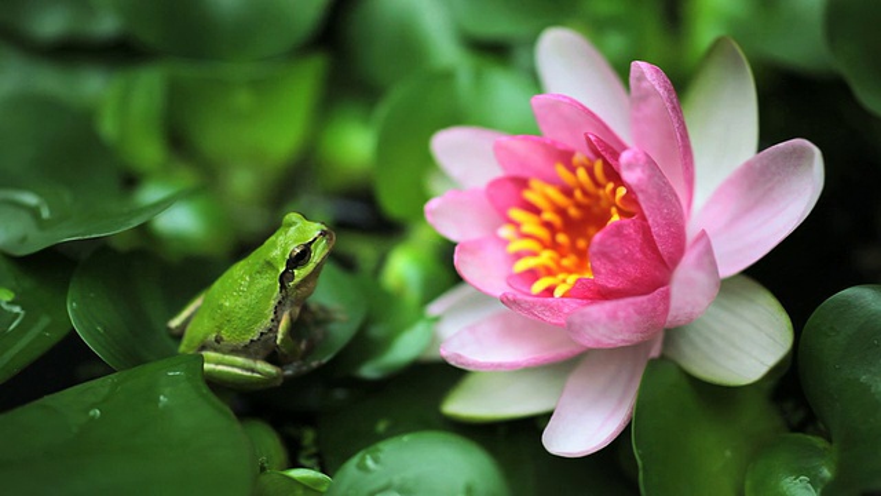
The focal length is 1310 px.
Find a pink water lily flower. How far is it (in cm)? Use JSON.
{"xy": [616, 243], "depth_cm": 21.5}
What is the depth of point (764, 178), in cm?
22.6
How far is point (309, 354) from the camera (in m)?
0.245
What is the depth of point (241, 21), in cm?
29.5
